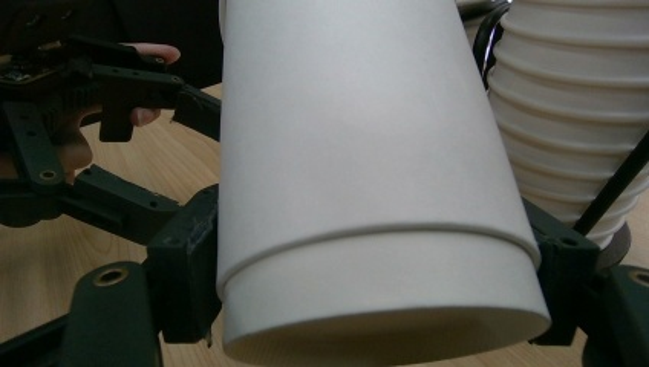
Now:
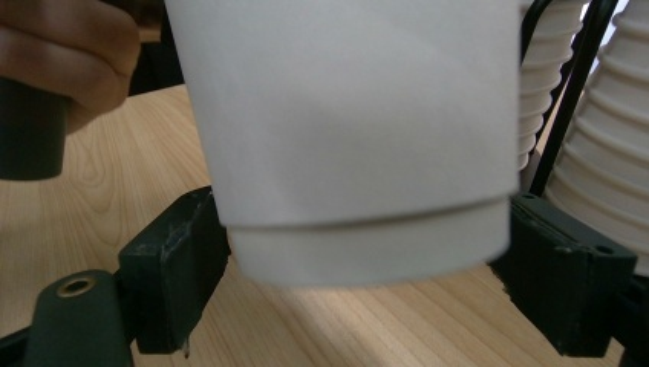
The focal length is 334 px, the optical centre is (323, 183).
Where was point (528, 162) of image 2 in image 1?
hidden
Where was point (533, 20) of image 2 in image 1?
hidden
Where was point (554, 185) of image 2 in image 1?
hidden
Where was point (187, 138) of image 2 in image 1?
[170, 153]
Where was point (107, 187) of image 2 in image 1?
hidden
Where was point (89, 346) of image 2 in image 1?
on the gripper
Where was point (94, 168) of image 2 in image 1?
hidden
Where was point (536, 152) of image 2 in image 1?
hidden
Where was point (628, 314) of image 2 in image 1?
on the gripper
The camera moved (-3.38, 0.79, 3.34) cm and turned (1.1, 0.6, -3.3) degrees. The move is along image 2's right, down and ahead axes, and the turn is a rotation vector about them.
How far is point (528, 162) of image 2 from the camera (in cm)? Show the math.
Same point in image 1: hidden, so can't triangulate
Estimated depth ≈ 23.4 cm
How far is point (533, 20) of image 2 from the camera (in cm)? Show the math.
Same point in image 1: hidden, so can't triangulate
Estimated depth ≈ 15.6 cm
